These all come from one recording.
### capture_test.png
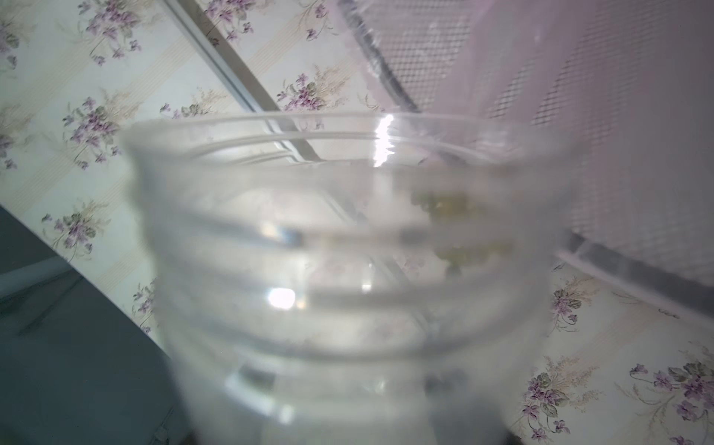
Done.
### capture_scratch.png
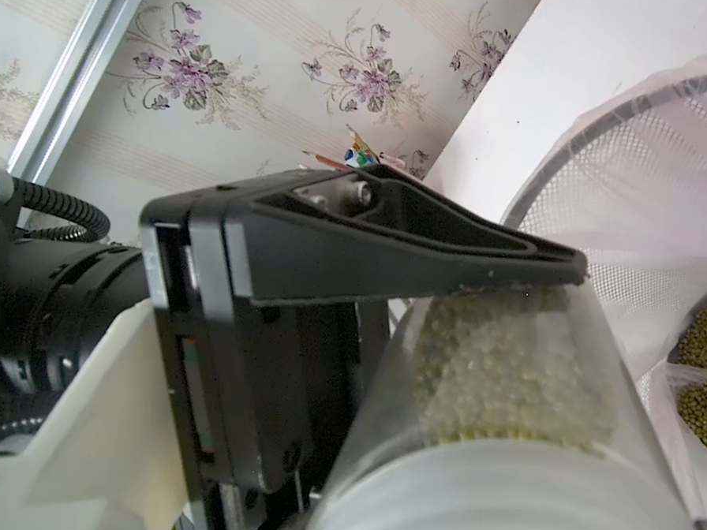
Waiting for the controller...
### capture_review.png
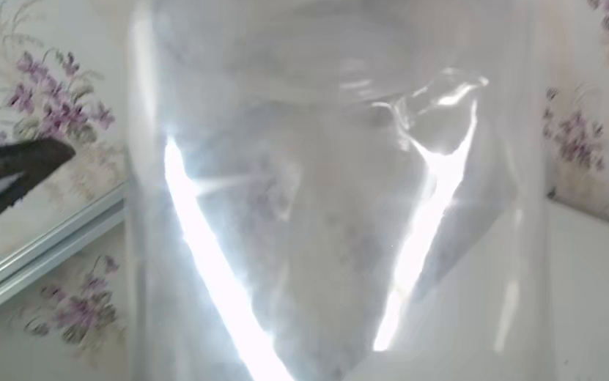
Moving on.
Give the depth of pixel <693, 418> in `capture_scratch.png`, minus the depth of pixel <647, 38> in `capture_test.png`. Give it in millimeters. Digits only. 266
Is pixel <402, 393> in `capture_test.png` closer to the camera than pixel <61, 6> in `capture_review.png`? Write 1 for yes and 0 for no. 1
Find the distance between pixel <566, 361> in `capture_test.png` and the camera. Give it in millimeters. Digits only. 475
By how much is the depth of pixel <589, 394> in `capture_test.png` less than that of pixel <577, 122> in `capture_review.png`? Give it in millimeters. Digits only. 270
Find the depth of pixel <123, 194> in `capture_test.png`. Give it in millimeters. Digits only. 568
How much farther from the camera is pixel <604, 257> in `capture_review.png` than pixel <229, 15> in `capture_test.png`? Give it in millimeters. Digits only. 133
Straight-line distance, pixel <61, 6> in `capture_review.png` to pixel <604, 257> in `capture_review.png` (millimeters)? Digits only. 722
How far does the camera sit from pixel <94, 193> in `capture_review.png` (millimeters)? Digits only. 580
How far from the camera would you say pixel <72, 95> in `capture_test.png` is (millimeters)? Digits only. 521
